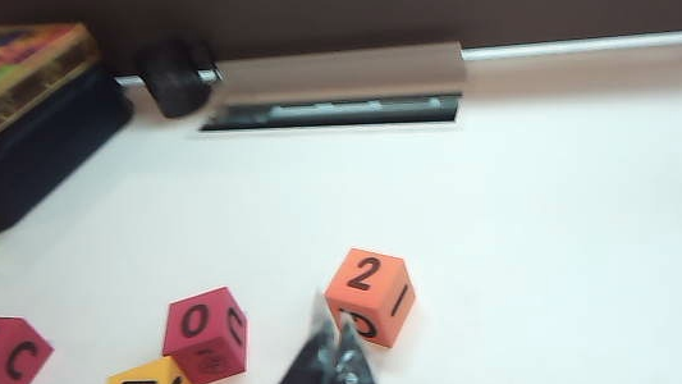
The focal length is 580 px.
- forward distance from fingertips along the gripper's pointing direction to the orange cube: 249mm
